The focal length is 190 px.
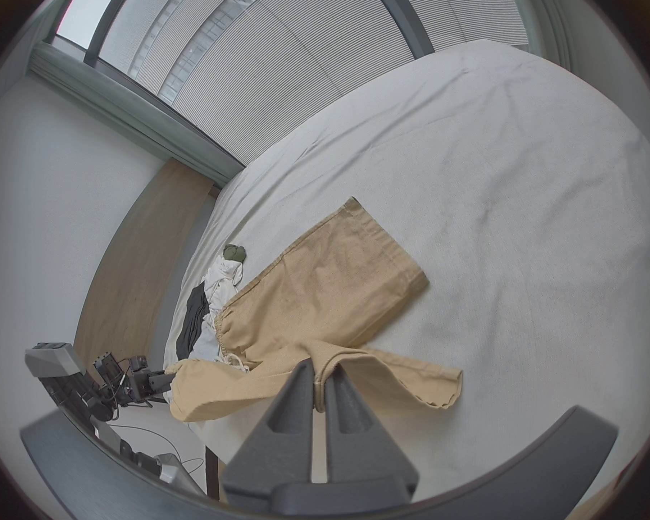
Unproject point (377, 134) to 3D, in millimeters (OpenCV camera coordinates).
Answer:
(140, -332, 431)

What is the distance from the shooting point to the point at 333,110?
0.717 metres

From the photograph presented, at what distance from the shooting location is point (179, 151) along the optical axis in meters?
0.945

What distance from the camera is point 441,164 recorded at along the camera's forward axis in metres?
0.286

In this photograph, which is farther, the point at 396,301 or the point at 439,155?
the point at 439,155

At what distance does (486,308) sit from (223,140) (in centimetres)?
154.5

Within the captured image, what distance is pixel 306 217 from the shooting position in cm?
45.0

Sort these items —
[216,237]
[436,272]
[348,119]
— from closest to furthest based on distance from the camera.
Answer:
[436,272] → [348,119] → [216,237]

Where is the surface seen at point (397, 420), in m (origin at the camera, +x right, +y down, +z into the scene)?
(0.088, 0.191, 0.171)

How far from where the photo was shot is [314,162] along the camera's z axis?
21.89 inches

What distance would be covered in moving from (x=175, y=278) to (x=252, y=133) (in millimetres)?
1025

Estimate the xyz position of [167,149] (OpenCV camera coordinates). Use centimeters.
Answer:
(-106.2, -76.1, 90.6)

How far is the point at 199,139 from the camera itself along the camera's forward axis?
3.086 feet

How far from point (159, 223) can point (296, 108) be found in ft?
3.498

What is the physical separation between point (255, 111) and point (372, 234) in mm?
1180

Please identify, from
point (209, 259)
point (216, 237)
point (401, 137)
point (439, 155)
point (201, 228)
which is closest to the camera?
point (439, 155)

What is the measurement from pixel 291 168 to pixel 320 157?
0.438ft

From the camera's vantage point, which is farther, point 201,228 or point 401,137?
point 201,228

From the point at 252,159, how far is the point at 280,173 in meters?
0.737

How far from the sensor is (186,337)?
51.9 centimetres

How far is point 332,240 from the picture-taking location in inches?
14.03

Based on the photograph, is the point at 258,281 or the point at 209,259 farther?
the point at 209,259

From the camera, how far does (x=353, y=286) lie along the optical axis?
0.278m
